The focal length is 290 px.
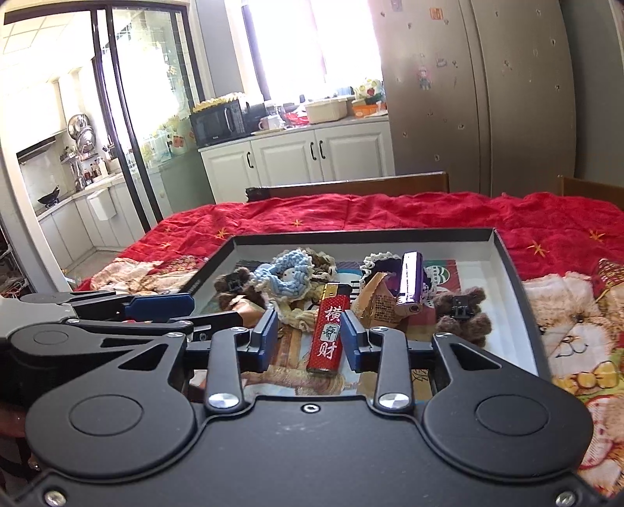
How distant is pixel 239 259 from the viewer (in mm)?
377

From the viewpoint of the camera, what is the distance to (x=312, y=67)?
1.850 meters

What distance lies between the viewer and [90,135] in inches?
109.88

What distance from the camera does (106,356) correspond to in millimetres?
88

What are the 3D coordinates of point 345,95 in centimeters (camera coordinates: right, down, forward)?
(22.2, -94.3, 165.0)

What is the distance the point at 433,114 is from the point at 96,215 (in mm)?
3290

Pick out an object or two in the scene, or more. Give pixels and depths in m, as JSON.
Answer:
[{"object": "box", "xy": [519, 289], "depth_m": 0.191}, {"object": "red lighter", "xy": [328, 335], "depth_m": 0.218}]

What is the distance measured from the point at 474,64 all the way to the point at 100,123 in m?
3.954

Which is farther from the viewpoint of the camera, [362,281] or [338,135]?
[338,135]

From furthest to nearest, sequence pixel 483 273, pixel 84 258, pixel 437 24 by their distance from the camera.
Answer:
pixel 84 258, pixel 437 24, pixel 483 273

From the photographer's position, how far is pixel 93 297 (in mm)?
171

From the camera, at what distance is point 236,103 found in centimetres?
170.9

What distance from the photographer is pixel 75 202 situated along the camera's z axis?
2697 millimetres

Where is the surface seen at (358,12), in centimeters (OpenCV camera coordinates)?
(33.5, -162.2, 151.5)

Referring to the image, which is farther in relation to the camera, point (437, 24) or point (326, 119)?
point (326, 119)

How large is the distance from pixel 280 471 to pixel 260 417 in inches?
0.59

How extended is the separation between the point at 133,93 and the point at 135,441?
218.4cm

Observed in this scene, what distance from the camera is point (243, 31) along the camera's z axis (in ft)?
5.944
